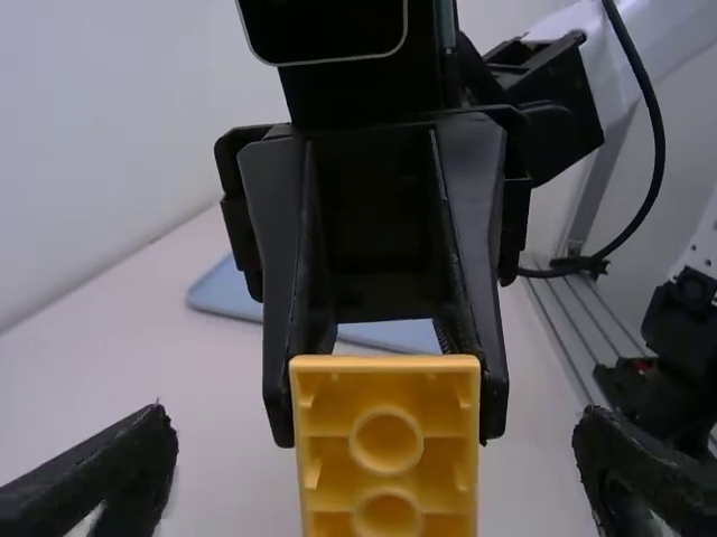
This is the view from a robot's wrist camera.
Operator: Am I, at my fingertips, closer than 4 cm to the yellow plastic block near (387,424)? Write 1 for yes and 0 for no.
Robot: 1
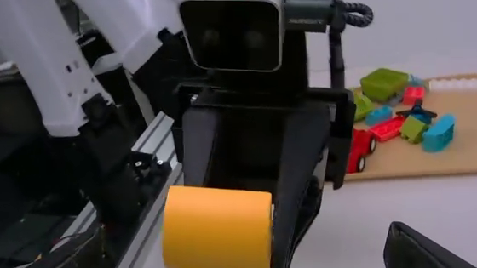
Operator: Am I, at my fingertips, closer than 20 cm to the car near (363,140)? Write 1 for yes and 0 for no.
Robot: 0
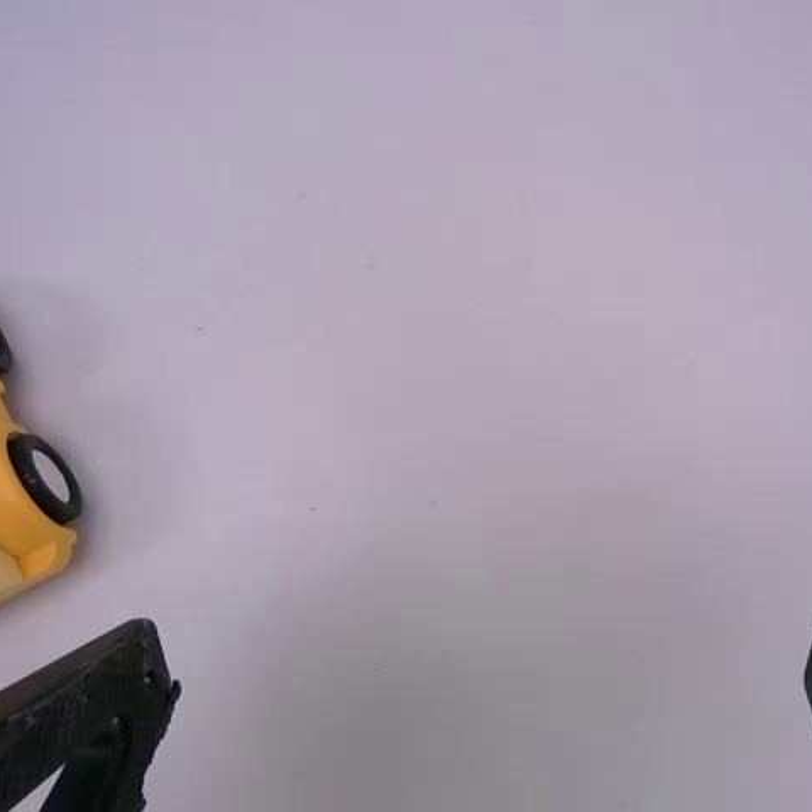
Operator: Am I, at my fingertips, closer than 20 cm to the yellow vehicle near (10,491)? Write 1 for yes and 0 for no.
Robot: 1
